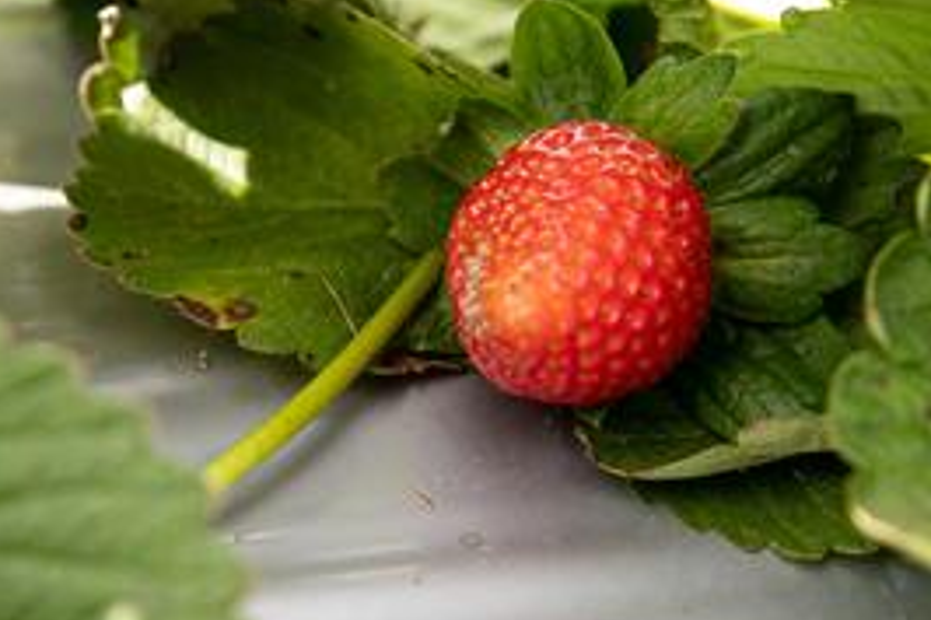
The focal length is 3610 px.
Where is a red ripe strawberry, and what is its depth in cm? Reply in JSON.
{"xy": [579, 264], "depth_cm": 39.8}
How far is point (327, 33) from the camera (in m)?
0.432
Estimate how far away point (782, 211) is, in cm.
40.7
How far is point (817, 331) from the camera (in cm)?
40.3
